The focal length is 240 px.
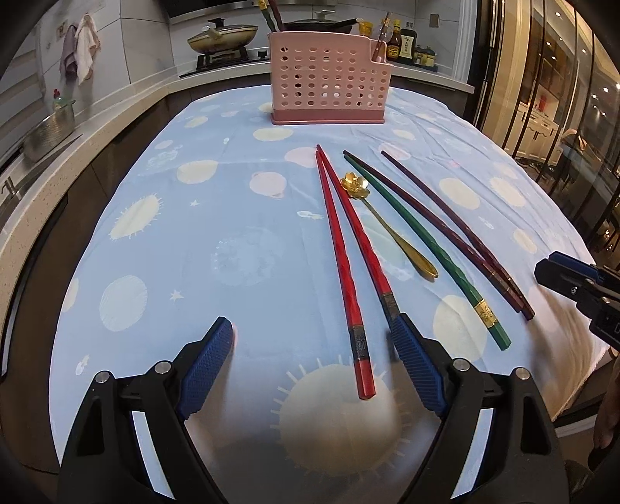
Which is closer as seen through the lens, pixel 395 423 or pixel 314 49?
pixel 395 423

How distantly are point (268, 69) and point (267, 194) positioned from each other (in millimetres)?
717

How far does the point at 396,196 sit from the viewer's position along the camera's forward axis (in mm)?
205

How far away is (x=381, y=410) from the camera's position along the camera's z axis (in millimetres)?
97

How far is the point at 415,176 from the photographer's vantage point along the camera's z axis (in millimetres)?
230

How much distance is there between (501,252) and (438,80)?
0.994 meters

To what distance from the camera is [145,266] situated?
15.0 centimetres

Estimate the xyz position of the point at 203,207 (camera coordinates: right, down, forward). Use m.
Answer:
(-0.093, -0.038, 0.191)

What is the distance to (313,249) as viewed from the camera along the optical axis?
16.4 centimetres

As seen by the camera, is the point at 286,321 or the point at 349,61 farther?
the point at 349,61

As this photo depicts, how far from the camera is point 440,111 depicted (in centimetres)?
44.6

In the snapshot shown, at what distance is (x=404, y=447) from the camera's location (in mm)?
82

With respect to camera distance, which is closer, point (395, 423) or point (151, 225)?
point (395, 423)

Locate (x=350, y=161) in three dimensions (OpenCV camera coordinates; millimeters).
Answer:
(43, -97, 241)

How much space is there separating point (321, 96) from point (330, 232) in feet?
0.784

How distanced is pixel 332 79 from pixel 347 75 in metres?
0.022

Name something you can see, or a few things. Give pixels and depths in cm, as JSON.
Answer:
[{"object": "blue dotted tablecloth", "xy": [232, 232], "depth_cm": 17.2}, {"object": "green chopstick", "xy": [426, 240], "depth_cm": 16.8}, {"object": "pink perforated holder", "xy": [329, 85], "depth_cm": 27.9}, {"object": "gold flower-head spoon", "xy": [391, 229], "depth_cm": 17.8}]

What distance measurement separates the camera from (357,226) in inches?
6.90
